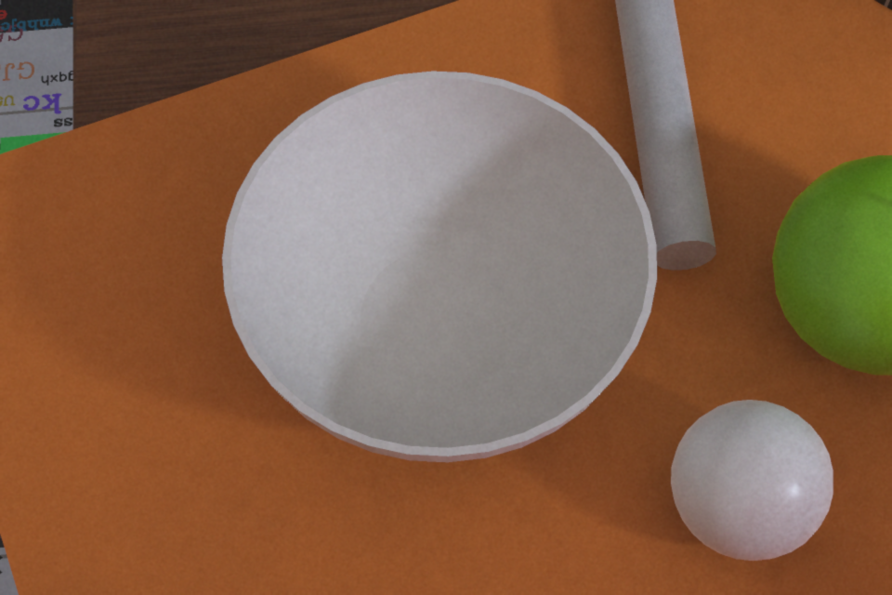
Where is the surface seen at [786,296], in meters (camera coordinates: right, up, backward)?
(0.126, 0.001, -0.557)

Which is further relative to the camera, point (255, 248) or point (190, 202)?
point (190, 202)

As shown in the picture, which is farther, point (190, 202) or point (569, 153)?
point (190, 202)

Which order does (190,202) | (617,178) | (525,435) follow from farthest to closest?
(190,202) > (617,178) > (525,435)

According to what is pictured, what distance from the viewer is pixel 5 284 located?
0.60 m

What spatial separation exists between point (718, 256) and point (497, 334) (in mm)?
97

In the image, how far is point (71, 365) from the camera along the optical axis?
1.920 feet

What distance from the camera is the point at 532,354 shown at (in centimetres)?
58.2

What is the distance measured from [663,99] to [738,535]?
0.19 meters

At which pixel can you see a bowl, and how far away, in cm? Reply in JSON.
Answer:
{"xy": [439, 265], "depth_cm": 60.1}

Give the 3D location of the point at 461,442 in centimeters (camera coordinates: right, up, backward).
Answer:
(0.6, -5.3, -54.9)

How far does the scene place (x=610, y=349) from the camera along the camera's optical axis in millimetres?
549

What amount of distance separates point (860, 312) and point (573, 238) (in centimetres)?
11.5

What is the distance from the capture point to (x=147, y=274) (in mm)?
603

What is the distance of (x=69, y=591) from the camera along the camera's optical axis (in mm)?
546

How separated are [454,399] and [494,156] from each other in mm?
98

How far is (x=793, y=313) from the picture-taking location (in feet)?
1.83

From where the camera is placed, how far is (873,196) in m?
0.54
